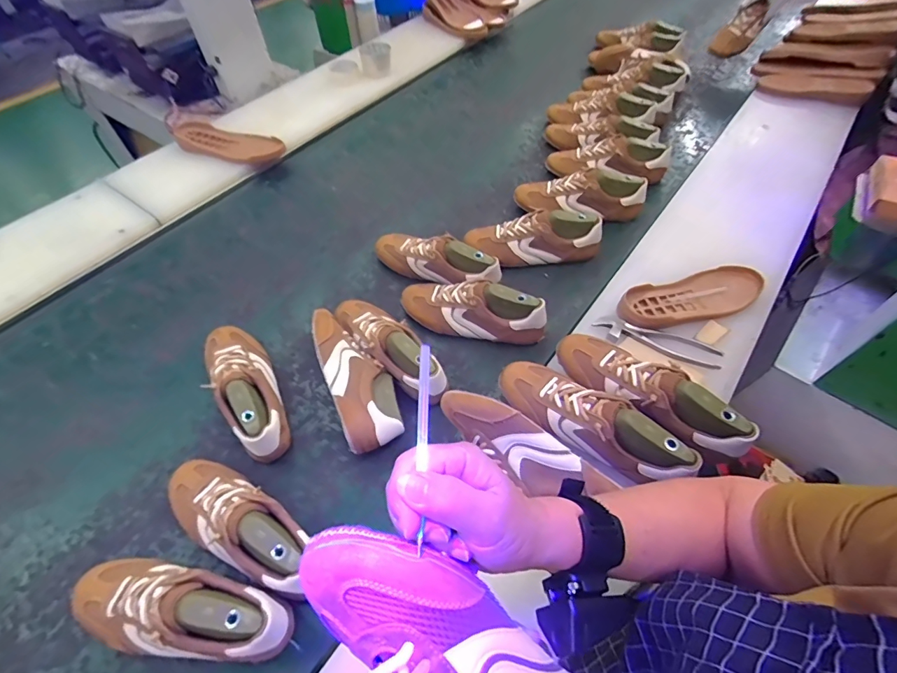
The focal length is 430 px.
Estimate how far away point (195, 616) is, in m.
0.459
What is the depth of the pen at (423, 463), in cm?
26.4
